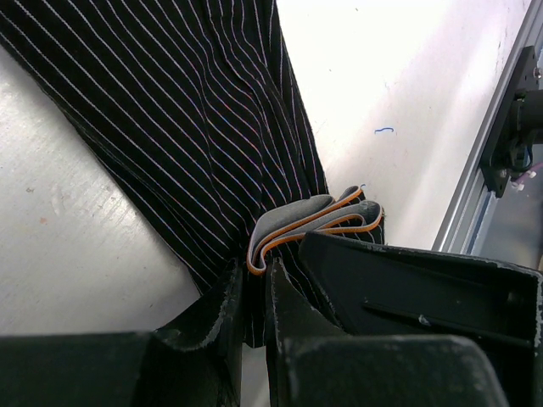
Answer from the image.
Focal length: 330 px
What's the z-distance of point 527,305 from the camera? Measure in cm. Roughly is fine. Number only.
11
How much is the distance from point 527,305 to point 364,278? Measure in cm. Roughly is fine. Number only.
6
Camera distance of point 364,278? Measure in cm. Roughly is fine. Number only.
15
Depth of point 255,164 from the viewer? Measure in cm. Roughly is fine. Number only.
15
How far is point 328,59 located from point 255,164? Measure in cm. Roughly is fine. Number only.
8
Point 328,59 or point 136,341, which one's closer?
point 136,341
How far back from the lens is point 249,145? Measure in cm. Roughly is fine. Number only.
15
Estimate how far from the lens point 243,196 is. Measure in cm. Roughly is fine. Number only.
15
